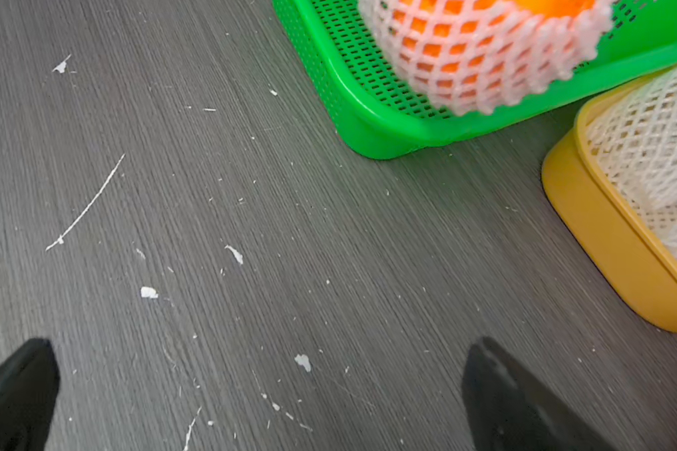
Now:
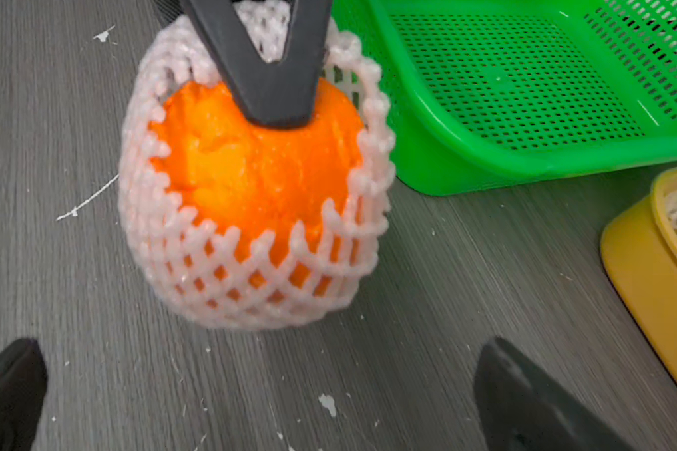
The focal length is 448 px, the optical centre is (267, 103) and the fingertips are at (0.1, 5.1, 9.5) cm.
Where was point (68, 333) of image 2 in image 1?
[72, 346]
